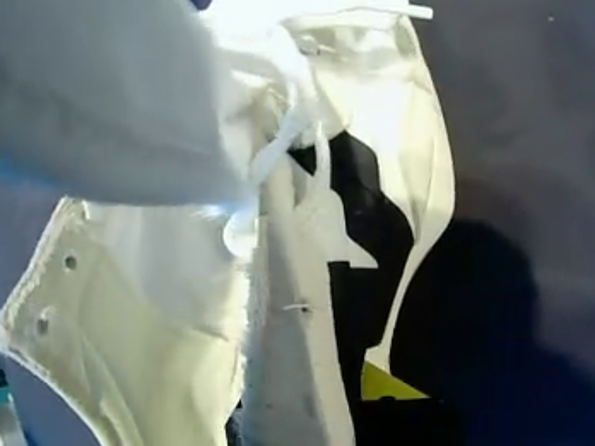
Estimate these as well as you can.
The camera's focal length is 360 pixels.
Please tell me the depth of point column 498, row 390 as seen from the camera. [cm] 12.7 centimetres.
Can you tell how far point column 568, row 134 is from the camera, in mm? 123 millimetres.
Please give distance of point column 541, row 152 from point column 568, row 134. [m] 0.018 metres.
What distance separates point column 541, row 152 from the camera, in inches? 5.0 inches.
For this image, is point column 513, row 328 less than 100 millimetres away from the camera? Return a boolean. False
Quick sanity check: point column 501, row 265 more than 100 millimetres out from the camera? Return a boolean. True
